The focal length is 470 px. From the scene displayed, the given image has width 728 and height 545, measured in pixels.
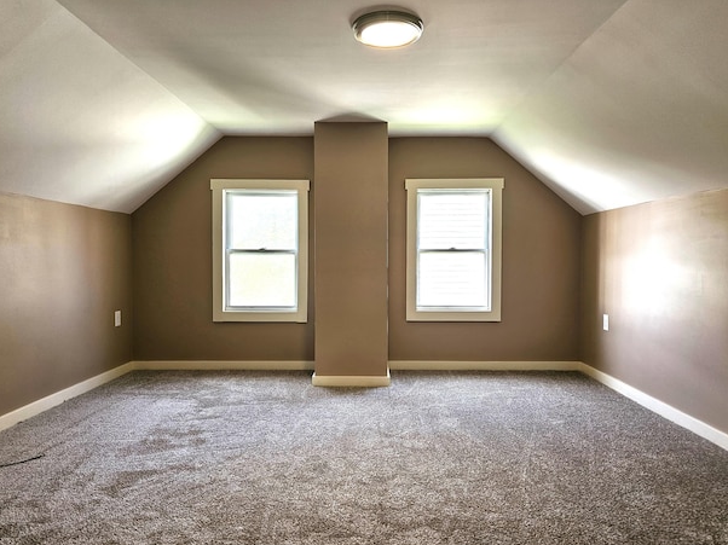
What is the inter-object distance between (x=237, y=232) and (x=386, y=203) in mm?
1596

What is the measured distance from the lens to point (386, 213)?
403 cm

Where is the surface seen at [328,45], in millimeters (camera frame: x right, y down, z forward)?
(-200, -1273, 2612)

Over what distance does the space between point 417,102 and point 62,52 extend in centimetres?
228

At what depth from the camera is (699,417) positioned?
2961 millimetres

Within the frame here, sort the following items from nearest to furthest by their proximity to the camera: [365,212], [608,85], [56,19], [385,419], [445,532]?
1. [445,532]
2. [56,19]
3. [608,85]
4. [385,419]
5. [365,212]

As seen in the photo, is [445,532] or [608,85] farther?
[608,85]

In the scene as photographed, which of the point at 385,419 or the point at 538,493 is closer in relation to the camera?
the point at 538,493

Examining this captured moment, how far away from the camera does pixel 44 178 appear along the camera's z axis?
316 centimetres

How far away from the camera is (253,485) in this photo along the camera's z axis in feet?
7.39

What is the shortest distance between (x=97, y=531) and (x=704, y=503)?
8.46ft

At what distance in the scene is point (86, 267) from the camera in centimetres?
391

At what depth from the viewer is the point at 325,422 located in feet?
10.3

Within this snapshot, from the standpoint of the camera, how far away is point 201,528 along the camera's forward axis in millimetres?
1891

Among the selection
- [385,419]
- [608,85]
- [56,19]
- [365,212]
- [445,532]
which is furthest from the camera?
[365,212]

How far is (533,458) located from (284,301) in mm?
2825

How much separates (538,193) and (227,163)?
3.06m

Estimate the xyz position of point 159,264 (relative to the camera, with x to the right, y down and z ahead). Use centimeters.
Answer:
(-202, -8, 461)

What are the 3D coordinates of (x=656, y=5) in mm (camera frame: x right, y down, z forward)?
(1252, -1147, 2008)

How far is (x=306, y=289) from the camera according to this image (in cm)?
462

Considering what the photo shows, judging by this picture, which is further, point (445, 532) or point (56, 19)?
point (56, 19)

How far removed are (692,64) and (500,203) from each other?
2466mm

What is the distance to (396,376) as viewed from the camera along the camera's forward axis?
4.34m
